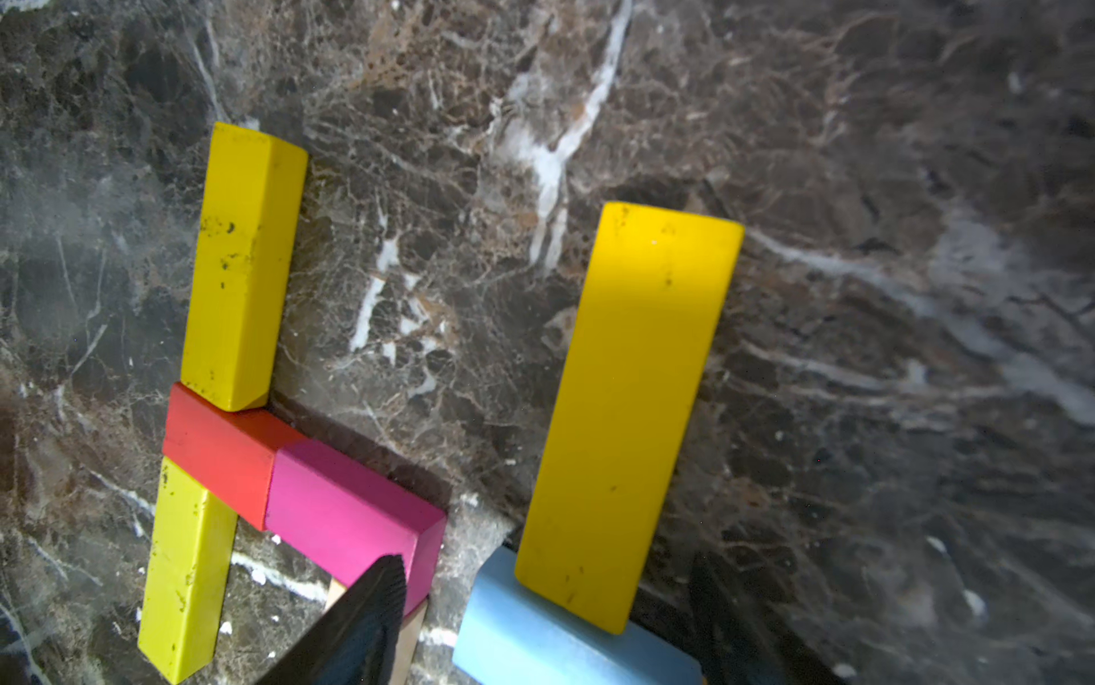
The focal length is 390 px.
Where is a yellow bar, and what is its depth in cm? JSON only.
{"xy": [663, 260], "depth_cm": 8.2}
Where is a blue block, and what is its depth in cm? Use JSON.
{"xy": [522, 640], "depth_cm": 9.9}
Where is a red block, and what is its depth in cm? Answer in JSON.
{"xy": [222, 446], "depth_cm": 13.8}
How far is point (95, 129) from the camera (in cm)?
18.1
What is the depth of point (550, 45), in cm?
10.3
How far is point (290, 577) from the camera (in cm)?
15.2
